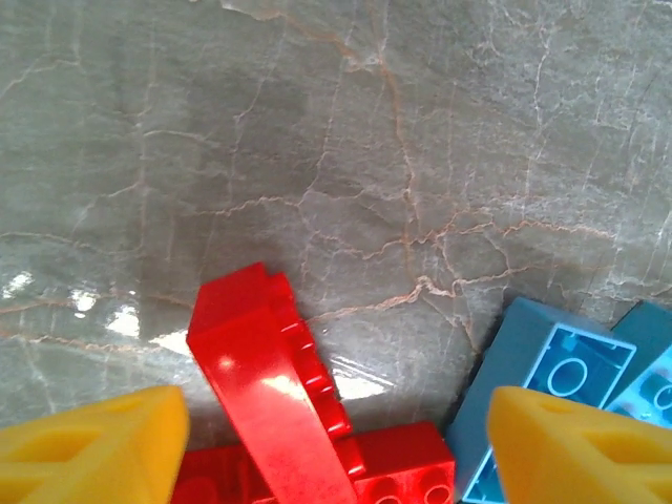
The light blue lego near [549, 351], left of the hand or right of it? right
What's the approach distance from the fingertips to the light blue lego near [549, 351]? 1.1 in
